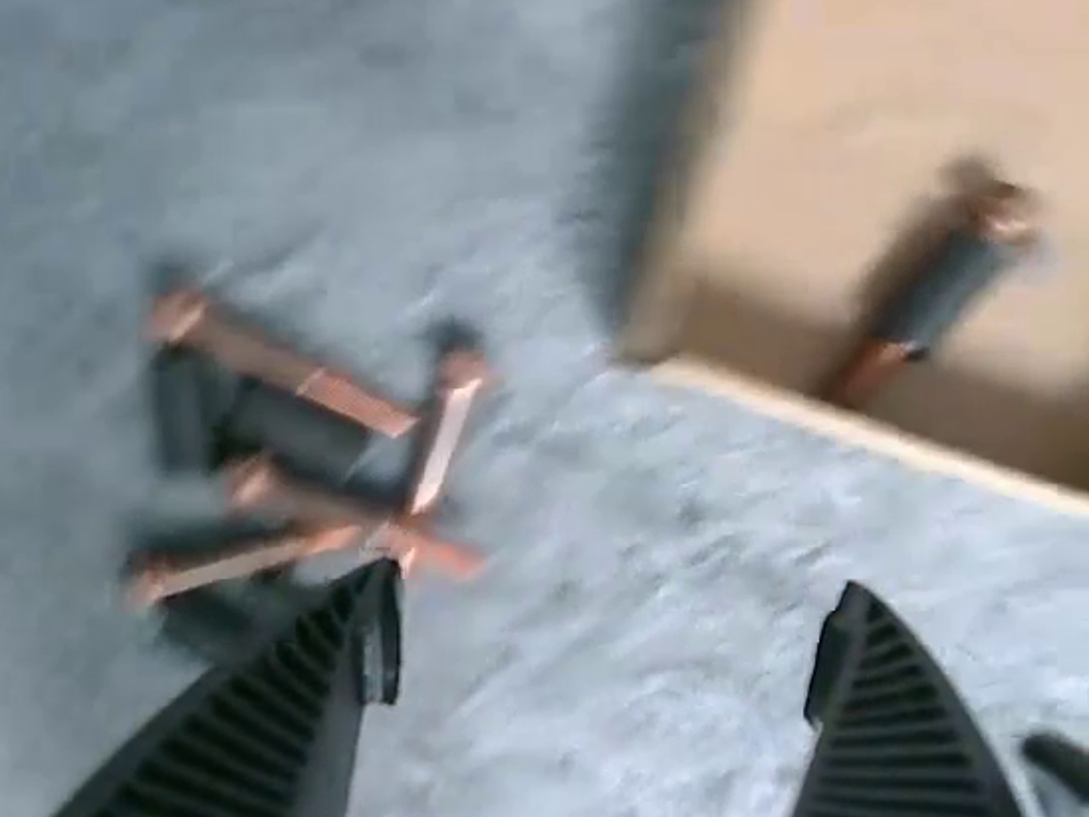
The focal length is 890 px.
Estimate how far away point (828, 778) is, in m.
0.087
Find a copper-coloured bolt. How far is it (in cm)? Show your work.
Pixel: (165, 578)
Edges: (129, 589), (347, 525)
Span in the image = √((347 − 129)² + (589 − 525)²) = 227 px
Real span ≈ 6.3 cm
Distance = focal length × real span ÷ span in the image = 890 × 6.3 ÷ 227 = 24.7 cm
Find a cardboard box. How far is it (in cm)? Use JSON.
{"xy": [887, 72], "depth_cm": 24.2}
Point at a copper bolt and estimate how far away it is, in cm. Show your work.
Pixel: (183, 316)
Edges: (153, 306), (413, 413)
Span in the image = √((413 − 153)² + (413 − 306)²) = 281 px
Real span ≈ 7.4 cm
Distance = focal length × real span ÷ span in the image = 890 × 7.4 ÷ 281 = 23.4 cm
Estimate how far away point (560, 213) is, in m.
0.245
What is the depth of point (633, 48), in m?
0.241
